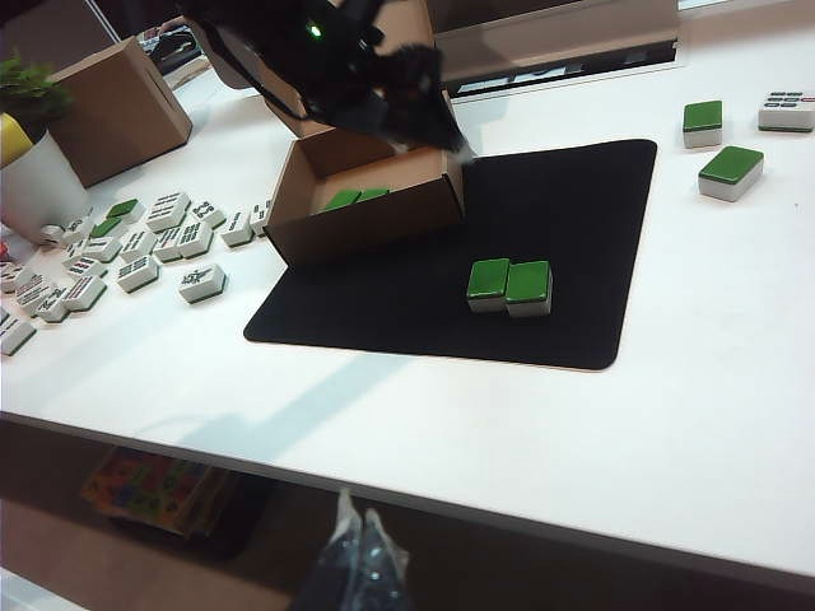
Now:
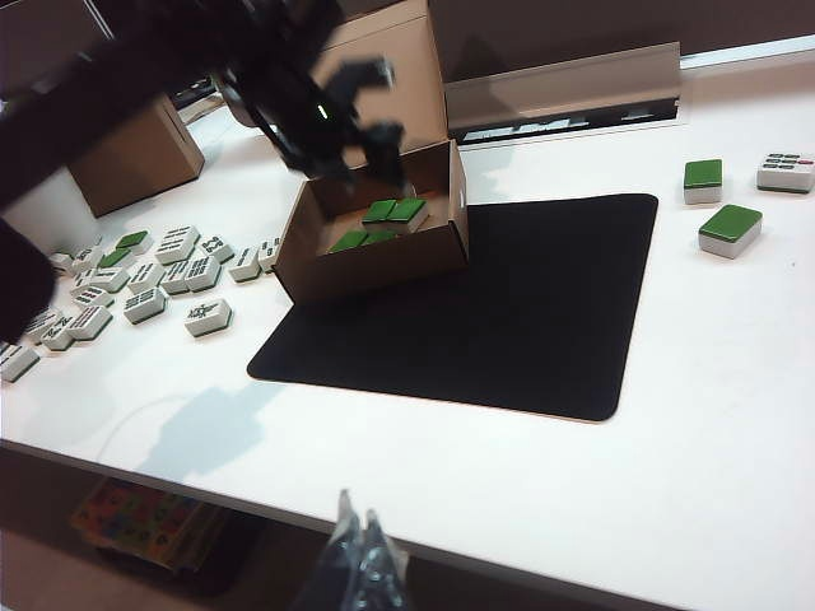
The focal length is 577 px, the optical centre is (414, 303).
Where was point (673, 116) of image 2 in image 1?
[671, 58]
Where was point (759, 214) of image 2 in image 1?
[761, 154]
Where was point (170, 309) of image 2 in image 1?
[163, 277]
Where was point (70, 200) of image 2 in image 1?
[58, 171]
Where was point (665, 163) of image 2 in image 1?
[663, 107]
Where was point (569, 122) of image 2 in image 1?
[565, 70]
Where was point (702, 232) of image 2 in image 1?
[702, 175]
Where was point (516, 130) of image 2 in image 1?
[511, 80]
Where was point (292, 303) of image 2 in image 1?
[286, 265]
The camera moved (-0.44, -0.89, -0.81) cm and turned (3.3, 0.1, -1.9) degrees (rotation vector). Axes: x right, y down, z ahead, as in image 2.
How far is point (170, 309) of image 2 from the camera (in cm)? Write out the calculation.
Same point in image 1: (163, 277)
Lens distortion: small
Corrected for the turn = (163, 277) rotated by (-3.3, -0.1, 1.9) degrees = (163, 302)
Parallax in x = 163 − 170 = -7 px, too small to triangulate
Depth by eye ≈ 73.6 cm
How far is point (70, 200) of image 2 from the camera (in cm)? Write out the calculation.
Same point in image 1: (58, 171)
Lens distortion: small
Corrected for the turn = (58, 171) rotated by (-3.3, -0.1, 1.9) degrees = (65, 194)
Parallax in y = 194 − 200 = -6 px, too small to triangulate
Depth by eye ≈ 93.1 cm
